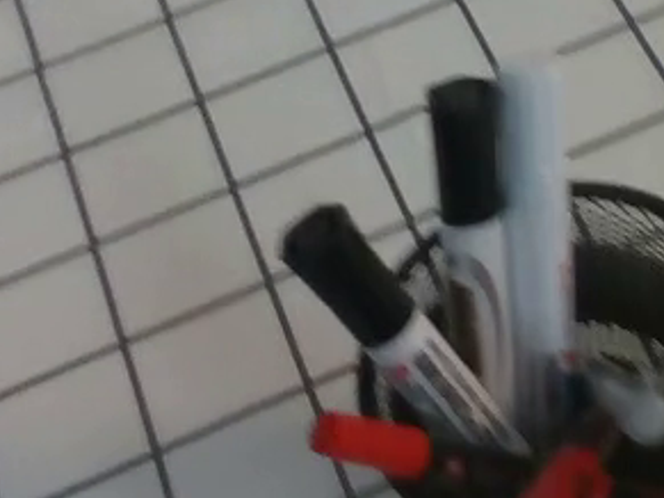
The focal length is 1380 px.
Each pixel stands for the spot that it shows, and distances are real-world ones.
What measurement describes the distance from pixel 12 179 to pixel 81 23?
67 millimetres

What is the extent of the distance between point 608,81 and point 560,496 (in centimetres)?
20.6

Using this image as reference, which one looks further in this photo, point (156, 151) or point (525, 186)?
point (156, 151)

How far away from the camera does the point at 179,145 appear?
1.558ft

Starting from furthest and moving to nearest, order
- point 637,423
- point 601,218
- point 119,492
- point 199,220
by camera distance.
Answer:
point 199,220, point 119,492, point 601,218, point 637,423

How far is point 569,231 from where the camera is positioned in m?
0.33

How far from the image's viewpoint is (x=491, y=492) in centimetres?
29.1

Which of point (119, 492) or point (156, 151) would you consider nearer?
point (119, 492)

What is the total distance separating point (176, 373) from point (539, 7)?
17.4cm

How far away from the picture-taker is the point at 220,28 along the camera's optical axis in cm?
49.5

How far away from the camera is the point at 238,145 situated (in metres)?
0.47

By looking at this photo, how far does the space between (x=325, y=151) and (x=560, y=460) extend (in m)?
0.19

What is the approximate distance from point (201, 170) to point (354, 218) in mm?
58

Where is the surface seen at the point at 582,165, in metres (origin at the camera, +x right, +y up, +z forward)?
(0.080, 0.027, 0.435)

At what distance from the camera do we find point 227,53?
48.9 centimetres

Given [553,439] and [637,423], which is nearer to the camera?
[637,423]

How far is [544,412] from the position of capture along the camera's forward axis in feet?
1.07

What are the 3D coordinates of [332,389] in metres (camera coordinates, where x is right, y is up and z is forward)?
(0.000, -0.042, 0.417)

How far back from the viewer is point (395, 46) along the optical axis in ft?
1.56

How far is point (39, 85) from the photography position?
1.643ft

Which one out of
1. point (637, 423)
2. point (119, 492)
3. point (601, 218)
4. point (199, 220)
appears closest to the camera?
point (637, 423)

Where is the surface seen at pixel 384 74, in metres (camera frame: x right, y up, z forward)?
(0.018, 0.060, 0.470)

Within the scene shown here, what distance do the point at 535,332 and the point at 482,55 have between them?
17.0 cm
